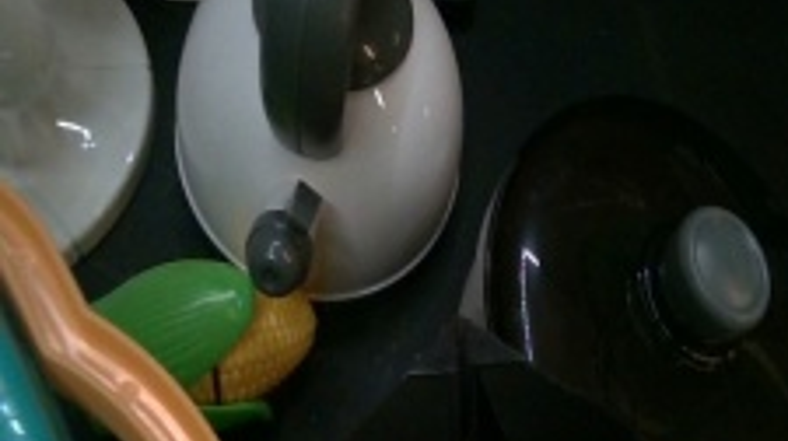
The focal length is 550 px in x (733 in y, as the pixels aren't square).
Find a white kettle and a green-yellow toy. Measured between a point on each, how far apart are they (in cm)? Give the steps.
White kettle: at (316, 113), depth ≈ 15.7 cm
Green-yellow toy: at (211, 334), depth ≈ 17.2 cm
Gap across the image ≈ 6.1 cm
Depth gap = 17.2 - 15.7 = 1.5 cm
Straight-line distance = √(gap across the image² + depth gap²) = √(6.1² + 1.5²) = 6.3 cm
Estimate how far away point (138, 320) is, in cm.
16.7
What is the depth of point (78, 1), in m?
0.22
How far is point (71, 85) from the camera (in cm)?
21.2
